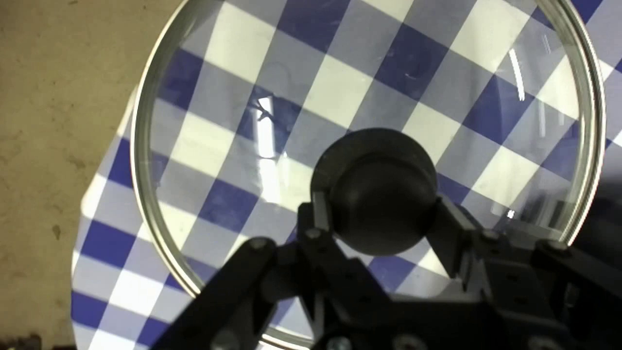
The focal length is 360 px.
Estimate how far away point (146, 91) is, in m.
0.186
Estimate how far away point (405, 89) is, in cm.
28.1
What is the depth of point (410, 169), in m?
0.148
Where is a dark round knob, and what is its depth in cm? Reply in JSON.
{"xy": [384, 209], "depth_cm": 14.7}
